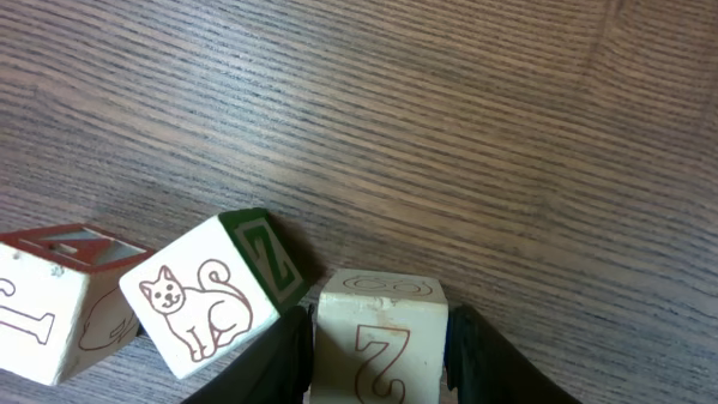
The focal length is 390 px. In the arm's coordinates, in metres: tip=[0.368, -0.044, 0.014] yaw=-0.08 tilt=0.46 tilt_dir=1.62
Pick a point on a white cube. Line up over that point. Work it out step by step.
White cube: pixel (381, 312)
Where the gripper would land: (380, 327)
Error right in the image ≈ 0.001 m
Error up in the image ≈ 0.007 m
Image right, in the arm's axes = (cos(yaw), sin(yaw)) = (cos(-0.08), sin(-0.08)) = (0.997, -0.080)
Image up, in the arm's axes = (-sin(yaw), cos(yaw)) = (0.080, 0.997)
Move = error right × image right + error up × image up = 0.001 × (0.997, -0.080) + 0.007 × (0.080, 0.997) = (0.002, 0.007) m
New position = tip + move = (0.368, -0.044) + (0.002, 0.007) = (0.370, -0.037) m
Length of the move = √(0.002² + 0.007²) = 0.007 m
Lined up before moving (within 0.02 m)? 0.007 < 0.02, so yes
